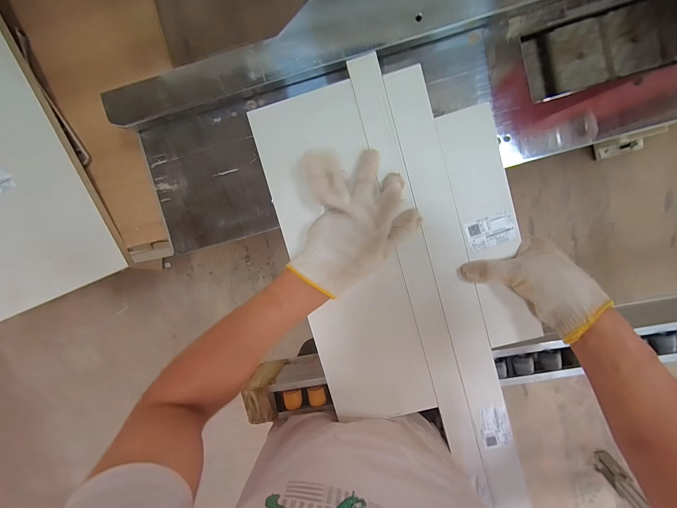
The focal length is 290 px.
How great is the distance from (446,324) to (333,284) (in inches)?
6.62

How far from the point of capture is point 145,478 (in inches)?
8.55

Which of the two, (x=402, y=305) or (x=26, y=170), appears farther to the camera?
(x=26, y=170)

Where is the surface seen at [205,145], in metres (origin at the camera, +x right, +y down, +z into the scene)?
(-0.184, -0.150, 0.401)

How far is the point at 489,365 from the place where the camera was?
39.4 centimetres

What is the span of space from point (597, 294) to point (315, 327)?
0.325 meters

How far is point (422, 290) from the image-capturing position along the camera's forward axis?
0.387m

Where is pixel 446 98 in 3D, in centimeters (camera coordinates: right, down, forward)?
(13.8, -19.9, 37.2)

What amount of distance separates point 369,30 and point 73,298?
185.5cm

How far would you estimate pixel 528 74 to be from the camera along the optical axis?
0.378 meters

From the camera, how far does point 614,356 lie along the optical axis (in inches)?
11.69

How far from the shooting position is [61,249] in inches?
27.72

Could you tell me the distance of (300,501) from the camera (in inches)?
8.28

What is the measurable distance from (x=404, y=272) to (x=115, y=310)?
1.834 metres

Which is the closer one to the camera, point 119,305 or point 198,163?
point 198,163

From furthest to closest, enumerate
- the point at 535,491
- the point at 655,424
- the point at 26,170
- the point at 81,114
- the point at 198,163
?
the point at 535,491
the point at 26,170
the point at 81,114
the point at 198,163
the point at 655,424

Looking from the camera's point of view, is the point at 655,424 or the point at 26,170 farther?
the point at 26,170

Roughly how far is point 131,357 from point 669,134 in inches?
115.40

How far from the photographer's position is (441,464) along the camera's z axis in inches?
13.04

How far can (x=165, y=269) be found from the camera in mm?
1484

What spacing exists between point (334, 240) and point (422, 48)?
0.267 m

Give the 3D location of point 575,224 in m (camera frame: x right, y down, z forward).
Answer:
(1.141, -0.141, 1.394)

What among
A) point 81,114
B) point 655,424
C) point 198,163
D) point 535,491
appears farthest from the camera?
point 535,491
